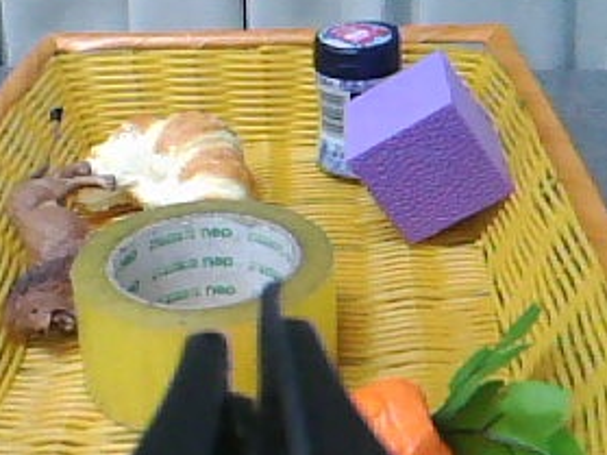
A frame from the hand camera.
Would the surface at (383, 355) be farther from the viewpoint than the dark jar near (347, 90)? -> No
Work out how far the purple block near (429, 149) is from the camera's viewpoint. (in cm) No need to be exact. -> 51 centimeters
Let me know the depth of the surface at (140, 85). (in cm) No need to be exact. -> 63 centimeters
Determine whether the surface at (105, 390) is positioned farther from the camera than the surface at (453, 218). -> No
